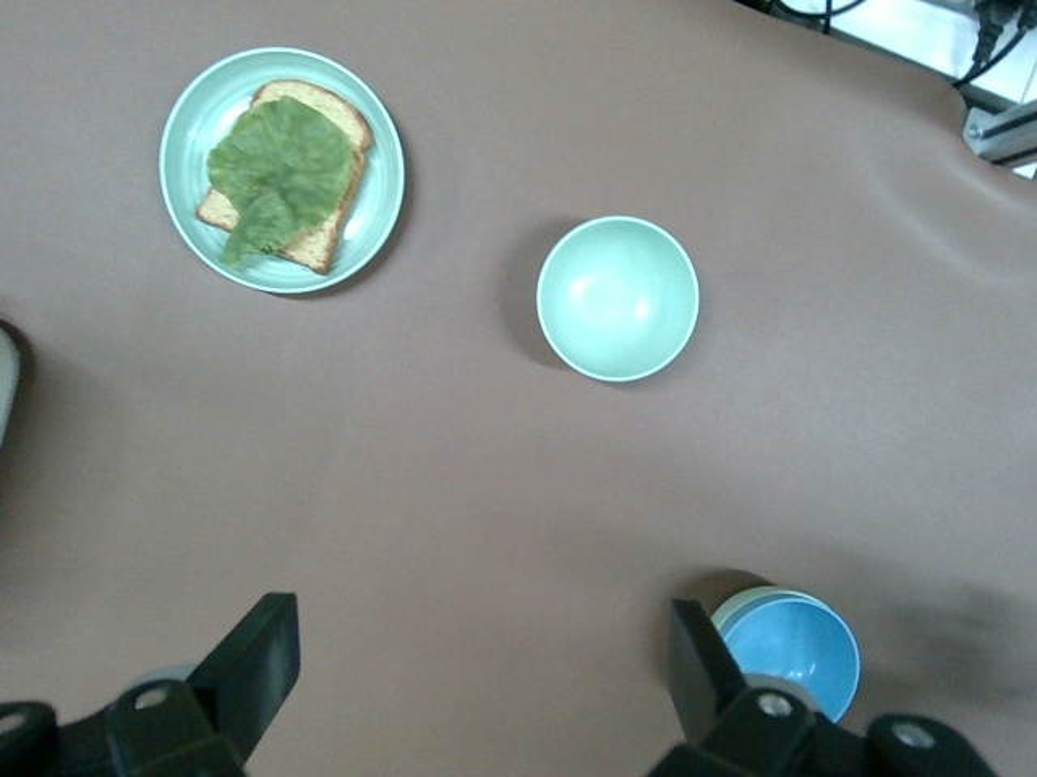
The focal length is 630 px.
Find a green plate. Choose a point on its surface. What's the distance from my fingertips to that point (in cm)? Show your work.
Where the fingertips would meet: at (484, 632), depth: about 16.4 cm
Green plate: at (217, 96), depth: about 52.3 cm
Forward = object depth - fingertip depth = 52.3 - 16.4 = 35.9 cm
Right of the fingertips: about -24.7 cm
Down from the fingertips: about -31.4 cm
Straight-line distance = sqrt(forward^2 + right^2 + down^2) = sqrt(35.9^2 + (-24.7)^2 + (-31.4)^2) = 53.7 cm
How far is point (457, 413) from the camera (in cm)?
57.3
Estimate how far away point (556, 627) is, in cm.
59.6
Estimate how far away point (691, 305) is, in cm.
52.7
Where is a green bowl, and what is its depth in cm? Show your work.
Location: (618, 290)
Opposite edges: (560, 241), (675, 355)
Size in pixels = sqrt((675 - 560)^2 + (355 - 241)^2) = 162 px
True size: about 13.6 cm
Distance from the camera = focal length * true size / size in pixels = 630 * 13.6 / 162 = 52.9 cm
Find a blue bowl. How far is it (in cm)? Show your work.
Location: (783, 635)
Opposite edges: (724, 606), (858, 678)
Size in pixels = sqrt((858 - 724)^2 + (678 - 606)^2) = 152 px
True size: about 12.8 cm
Distance from the camera = focal length * true size / size in pixels = 630 * 12.8 / 152 = 53.1 cm
